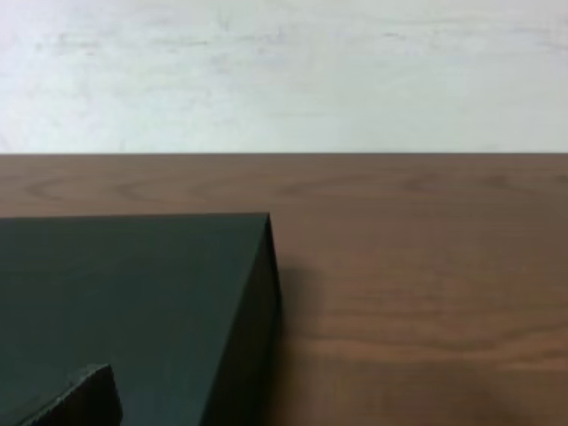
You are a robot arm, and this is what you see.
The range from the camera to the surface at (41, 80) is 26in.
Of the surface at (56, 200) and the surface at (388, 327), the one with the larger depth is the surface at (56, 200).
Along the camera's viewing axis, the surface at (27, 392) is 9in out.
